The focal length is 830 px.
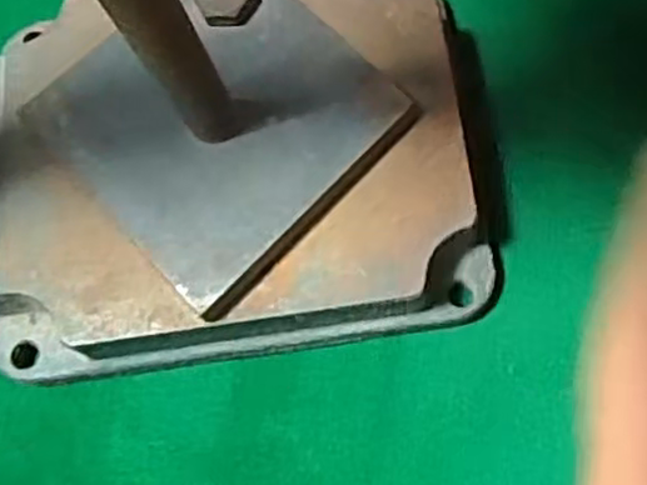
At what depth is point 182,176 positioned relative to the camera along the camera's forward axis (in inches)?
8.93

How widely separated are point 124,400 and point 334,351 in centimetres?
6.2

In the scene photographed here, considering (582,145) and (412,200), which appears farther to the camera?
(582,145)

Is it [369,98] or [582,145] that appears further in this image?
[582,145]

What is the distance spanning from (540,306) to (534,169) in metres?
0.04

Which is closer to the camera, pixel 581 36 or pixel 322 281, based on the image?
pixel 322 281

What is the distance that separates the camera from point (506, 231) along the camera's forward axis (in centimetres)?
25.4

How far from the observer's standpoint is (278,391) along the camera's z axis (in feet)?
0.83

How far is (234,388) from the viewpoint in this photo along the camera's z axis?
0.25 m

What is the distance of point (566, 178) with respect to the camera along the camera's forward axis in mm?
257

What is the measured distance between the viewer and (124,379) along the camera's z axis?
25.6cm

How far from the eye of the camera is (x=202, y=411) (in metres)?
0.25

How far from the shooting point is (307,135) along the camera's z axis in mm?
226

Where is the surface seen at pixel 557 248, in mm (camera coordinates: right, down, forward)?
(72, 2, 251)

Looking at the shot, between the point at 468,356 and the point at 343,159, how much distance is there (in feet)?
0.23

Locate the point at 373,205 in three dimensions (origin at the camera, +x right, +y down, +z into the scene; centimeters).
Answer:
(1.4, -1.0, 23.0)

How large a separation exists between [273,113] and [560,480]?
5.07 inches

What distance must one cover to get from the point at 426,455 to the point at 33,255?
0.12 meters

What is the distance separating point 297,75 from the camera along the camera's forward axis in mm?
229

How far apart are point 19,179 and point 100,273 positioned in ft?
0.12

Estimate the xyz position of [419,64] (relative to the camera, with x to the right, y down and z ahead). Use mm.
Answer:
(28, -52, 237)
